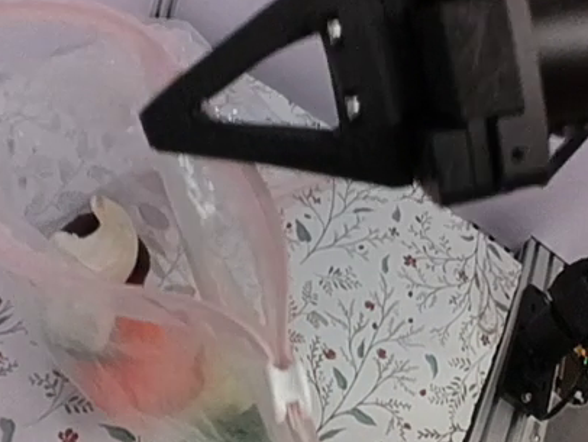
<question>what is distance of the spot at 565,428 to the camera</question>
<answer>about 47.1 cm</answer>
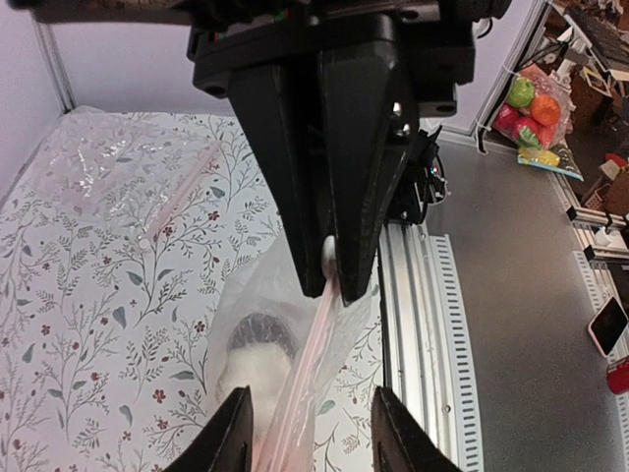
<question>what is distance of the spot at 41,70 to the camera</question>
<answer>about 53.3 cm</answer>
